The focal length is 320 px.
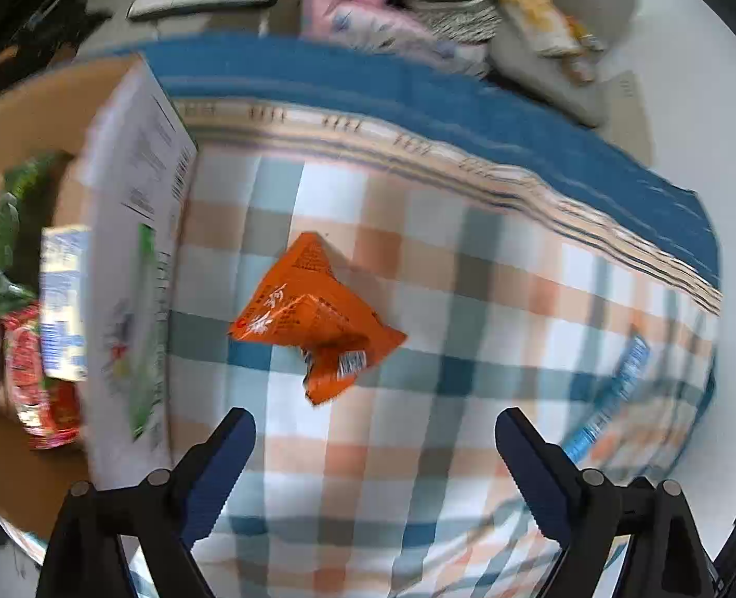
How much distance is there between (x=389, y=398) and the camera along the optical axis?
0.648ft

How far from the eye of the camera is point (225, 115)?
170 millimetres

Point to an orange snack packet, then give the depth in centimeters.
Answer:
(314, 319), 15.7 centimeters

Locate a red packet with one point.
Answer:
(41, 381)

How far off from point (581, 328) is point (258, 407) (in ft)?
0.832

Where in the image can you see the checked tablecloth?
(474,329)

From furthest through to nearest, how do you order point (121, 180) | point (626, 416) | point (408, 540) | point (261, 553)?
point (626, 416)
point (408, 540)
point (261, 553)
point (121, 180)

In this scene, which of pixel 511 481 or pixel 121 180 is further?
pixel 511 481

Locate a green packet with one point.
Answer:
[4, 225]

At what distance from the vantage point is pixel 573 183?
0.219 m

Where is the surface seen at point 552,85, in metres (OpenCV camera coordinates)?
(0.447, -0.538, 0.557)

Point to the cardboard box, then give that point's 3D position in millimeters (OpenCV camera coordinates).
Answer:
(131,288), at (-112, -7, 120)

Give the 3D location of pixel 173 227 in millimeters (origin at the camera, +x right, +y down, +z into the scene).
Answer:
(-114, -44, 160)

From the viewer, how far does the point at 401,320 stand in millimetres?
196

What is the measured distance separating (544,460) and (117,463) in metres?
0.176

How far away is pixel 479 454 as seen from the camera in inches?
8.41

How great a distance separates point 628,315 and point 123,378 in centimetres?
38.3

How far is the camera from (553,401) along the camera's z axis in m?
0.223

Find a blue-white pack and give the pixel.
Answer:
(61, 308)

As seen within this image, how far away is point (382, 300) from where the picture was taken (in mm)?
194

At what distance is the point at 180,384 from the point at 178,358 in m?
0.017

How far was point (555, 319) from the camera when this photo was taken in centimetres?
21.9

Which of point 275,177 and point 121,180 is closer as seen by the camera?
point 121,180
